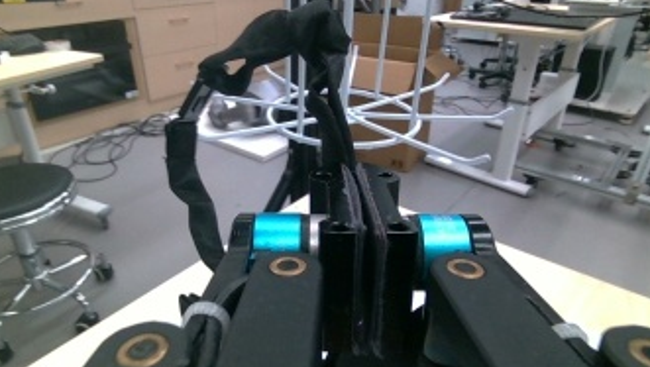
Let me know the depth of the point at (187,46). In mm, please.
2670 mm
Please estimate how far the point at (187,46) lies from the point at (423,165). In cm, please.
166.2 cm
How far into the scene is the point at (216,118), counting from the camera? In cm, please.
238.3 cm
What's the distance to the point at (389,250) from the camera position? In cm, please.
8.1 cm
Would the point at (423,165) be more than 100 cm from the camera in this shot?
Yes
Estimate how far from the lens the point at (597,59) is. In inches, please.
112.0 in
